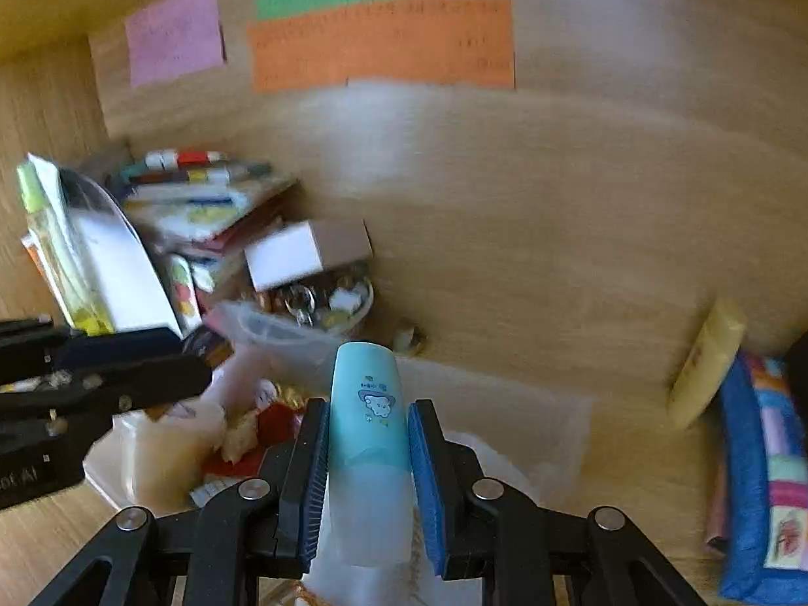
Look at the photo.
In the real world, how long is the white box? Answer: 9.8 centimetres.
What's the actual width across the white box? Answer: 3.6 centimetres.
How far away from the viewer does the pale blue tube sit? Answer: 10.7 centimetres.
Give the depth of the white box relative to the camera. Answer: 27.6 centimetres.
